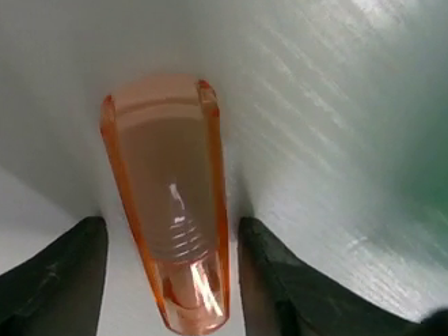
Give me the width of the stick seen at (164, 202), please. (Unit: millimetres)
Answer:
roughly 26 millimetres
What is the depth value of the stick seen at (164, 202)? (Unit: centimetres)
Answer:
roughly 12.7 centimetres
